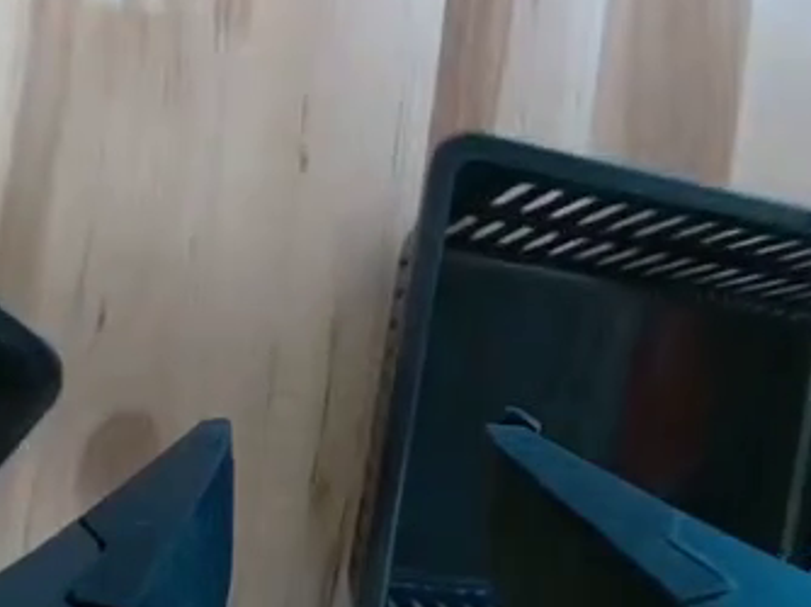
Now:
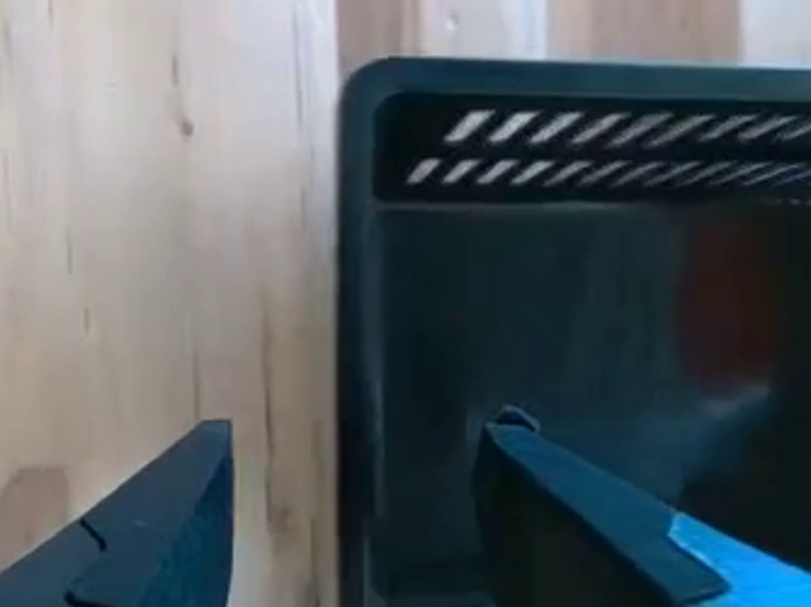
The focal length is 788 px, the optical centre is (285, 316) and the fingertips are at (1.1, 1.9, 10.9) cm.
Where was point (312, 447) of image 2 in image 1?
[356, 436]
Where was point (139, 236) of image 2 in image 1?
[250, 242]
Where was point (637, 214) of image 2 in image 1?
[610, 291]
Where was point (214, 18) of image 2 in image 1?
[341, 81]
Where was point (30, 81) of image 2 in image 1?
[190, 103]
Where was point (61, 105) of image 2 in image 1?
[211, 127]
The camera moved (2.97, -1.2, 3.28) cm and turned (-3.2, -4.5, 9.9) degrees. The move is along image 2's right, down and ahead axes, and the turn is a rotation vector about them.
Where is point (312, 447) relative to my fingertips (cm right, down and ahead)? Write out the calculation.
Same point in image 1: (356, 436)
Lens distortion: small
With the camera's turn undone = (356, 436) rotated by (3.2, 4.5, -9.9) degrees = (434, 373)
Parallax in x = 434 − 312 = 122 px
Pixels from centre = 434 − 285 = 149 px
Depth = (focal length × move right − pixels from centre × move ahead) / parallax = (788 × 2.97 − 149 × 3.28) / 122 = (2340.36 − 488.72) / 122 = 1851.64 / 122 = 15.2 cm
Right of the camera = (x − centre x) × depth / focal length = (312 − 285) × 15.2 / 788 = 0.5 cm
Down from the camera = (y − centre y) × depth / focal length = (447 − 316) × 15.2 / 788 = 2.5 cm
From the fingertips = (right, down, depth) − fingertips = (0.5, 2.5, 15.2) − (1.1, 1.9, 10.9) = (-0.6, 0.6, 4.3) cm
Between the fingers? no
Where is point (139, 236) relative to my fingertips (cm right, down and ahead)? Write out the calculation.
Same point in image 1: (250, 242)
Lens distortion: small
With the camera's turn undone = (250, 242) rotated by (3.2, 4.5, -9.9) degrees = (296, 199)
Parallax in x = 296 − 139 = 157 px
Pixels from centre = 296 − 285 = 11 px
Depth = (focal length × move right − pixels from centre × move ahead) / parallax = (788 × 2.97 − 11 × 3.28) / 157 = (2340.36 − 36.08) / 157 = 2304.28 / 157 = 14.7 cm
Right of the camera = (x − centre x) × depth / focal length = (139 − 285) × 14.7 / 788 = -2.7 cm
Down from the camera = (y − centre y) × depth / focal length = (236 − 316) × 14.7 / 788 = -1.5 cm
From the fingertips = (right, down, depth) − fingertips = (-2.7, -1.5, 14.7) − (1.1, 1.9, 10.9) = (-3.8, -3.4, 3.8) cm
Between the fingers? no
